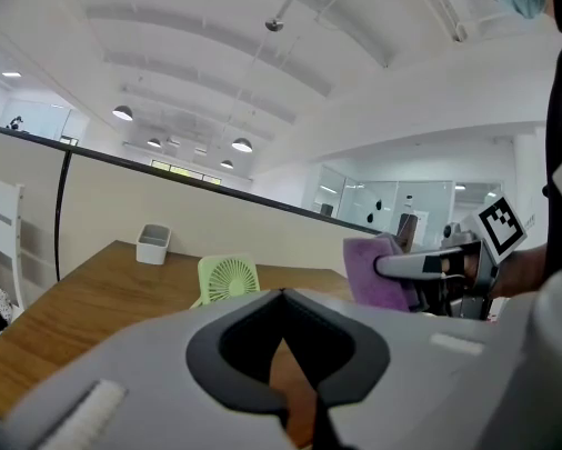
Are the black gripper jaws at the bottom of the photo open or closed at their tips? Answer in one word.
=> Closed
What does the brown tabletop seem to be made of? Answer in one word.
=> Wood
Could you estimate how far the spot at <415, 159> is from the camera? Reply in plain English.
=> In this image, the depth of the spot at <415, 159> is roughly 9.5 feet.
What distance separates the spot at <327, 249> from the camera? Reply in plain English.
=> In camera coordinates, the spot at <327, 249> has a depth of 2.9 feet.
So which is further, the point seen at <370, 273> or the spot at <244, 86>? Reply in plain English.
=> In terms of distance to the camera, between the point seen at <370, 273> and the spot at <244, 86> the larger belongs to the spot at <244, 86>.
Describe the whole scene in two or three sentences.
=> A close wrist-level view looks across a brown table with a small pale container and a light green fan on it, with part of a gripper in the foreground. On the right, another gripper device with a black-and-white square marker is holding something purple. Behind a low partition is a bright white room with dome-shaped hanging lamps and glass walls.
